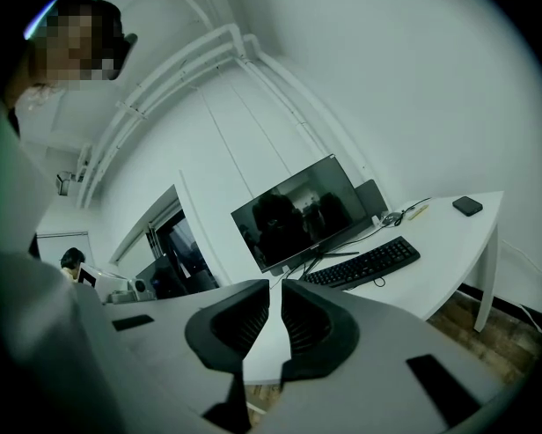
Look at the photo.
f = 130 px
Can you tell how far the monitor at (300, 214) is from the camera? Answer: Approximately 25.6 inches.
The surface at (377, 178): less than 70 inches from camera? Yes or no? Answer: yes
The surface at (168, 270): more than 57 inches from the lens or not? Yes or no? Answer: no
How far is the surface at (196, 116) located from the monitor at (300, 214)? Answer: It comes to 53.9 inches.
